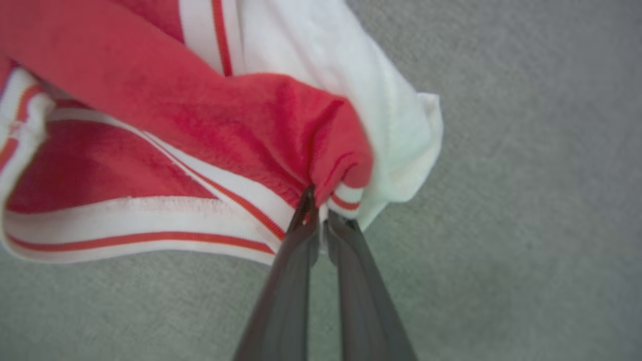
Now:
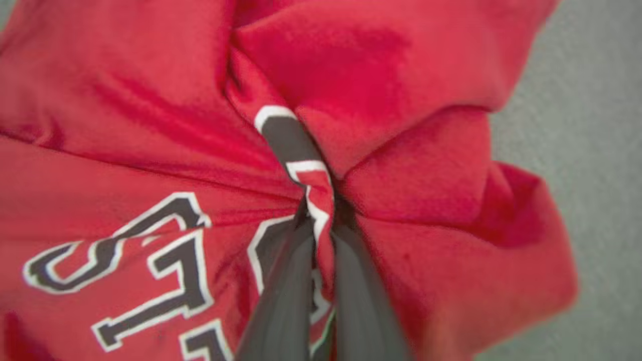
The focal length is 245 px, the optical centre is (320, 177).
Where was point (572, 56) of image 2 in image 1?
out of view
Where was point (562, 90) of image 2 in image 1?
out of view
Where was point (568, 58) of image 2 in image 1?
out of view
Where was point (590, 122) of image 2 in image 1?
out of view
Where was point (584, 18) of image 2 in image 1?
out of view
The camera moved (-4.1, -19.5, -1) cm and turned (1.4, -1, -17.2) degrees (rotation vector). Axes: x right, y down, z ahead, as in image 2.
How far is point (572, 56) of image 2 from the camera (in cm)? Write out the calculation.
Match in image 1: out of view, so can't triangulate
Depth by eye: about 10.5 cm
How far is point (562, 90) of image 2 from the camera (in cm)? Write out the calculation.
Match in image 1: out of view, so can't triangulate
Depth by eye: about 10.4 cm
